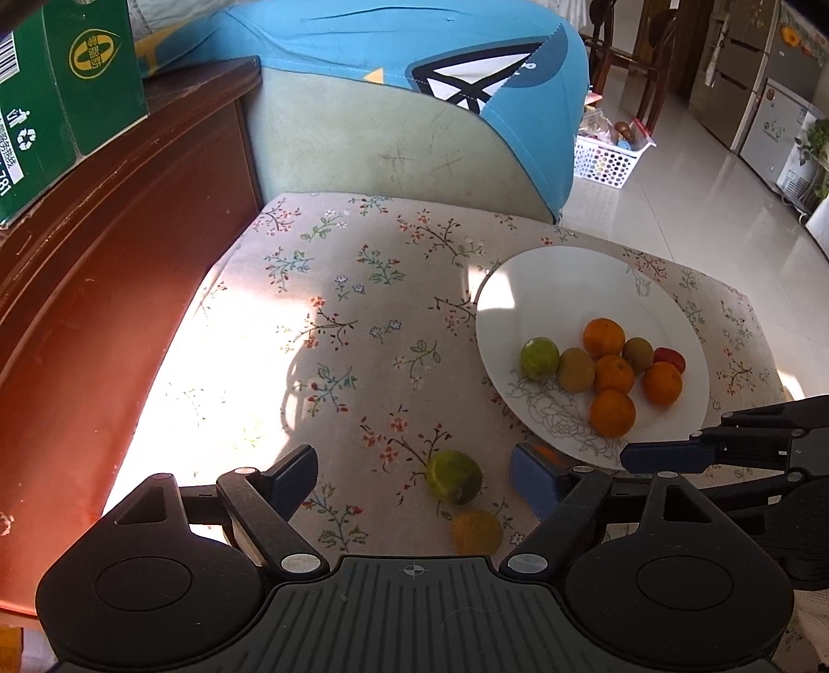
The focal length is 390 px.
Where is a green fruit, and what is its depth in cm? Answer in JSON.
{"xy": [453, 475], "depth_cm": 20.2}
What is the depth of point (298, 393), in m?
0.253
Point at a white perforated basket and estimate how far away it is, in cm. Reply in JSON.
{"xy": [600, 162], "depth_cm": 102.4}
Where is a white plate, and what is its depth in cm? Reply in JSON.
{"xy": [548, 290], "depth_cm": 30.5}
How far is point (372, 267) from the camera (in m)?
0.317
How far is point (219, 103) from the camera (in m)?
0.229
